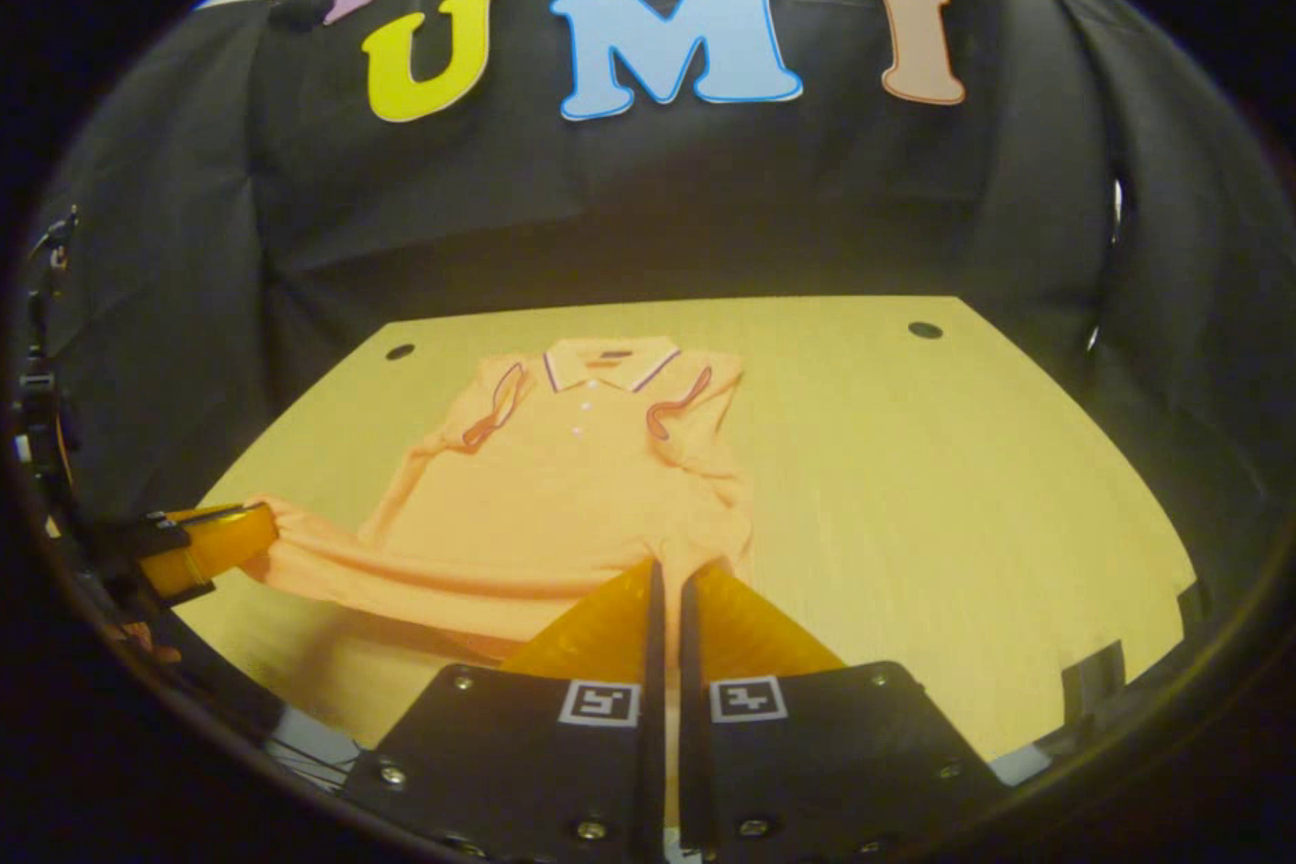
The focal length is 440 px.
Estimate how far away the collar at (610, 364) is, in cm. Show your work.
True span ~ 15.8 cm
Edges: (545, 364), (666, 364)
Span in pixels = 666 - 545 = 121 px
Distance from the camera = focal length * true span / span in pixels = 440 * 15.8 / 121 = 57.5 cm
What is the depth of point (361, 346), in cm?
71.4
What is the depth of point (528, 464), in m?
0.40
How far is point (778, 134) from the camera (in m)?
0.52
